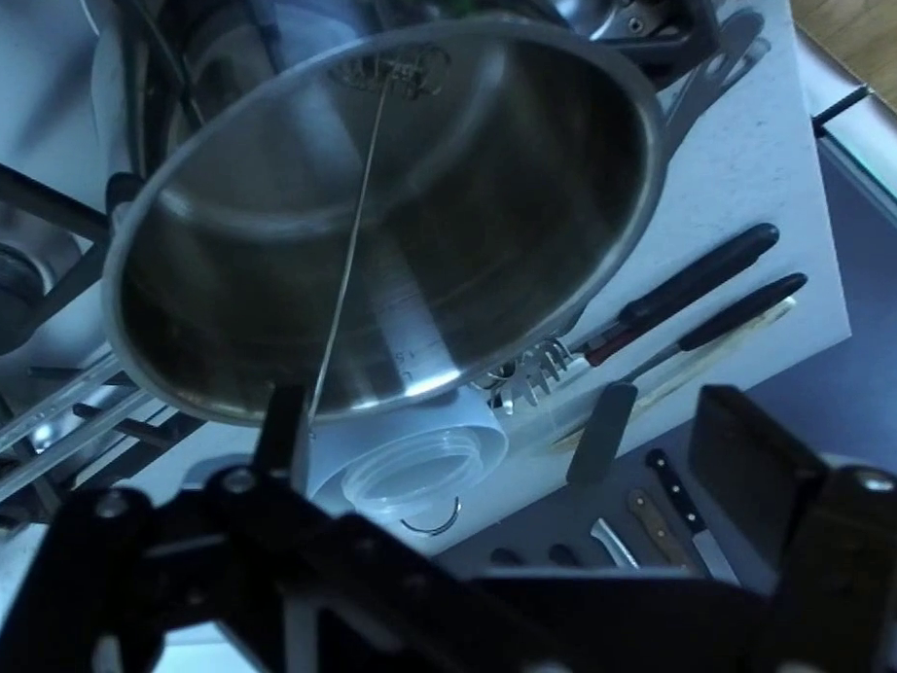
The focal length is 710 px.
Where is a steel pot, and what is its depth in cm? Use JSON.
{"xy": [540, 166], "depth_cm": 27.1}
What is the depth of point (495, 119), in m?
0.290
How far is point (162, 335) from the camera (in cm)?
23.4
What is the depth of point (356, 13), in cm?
15.7
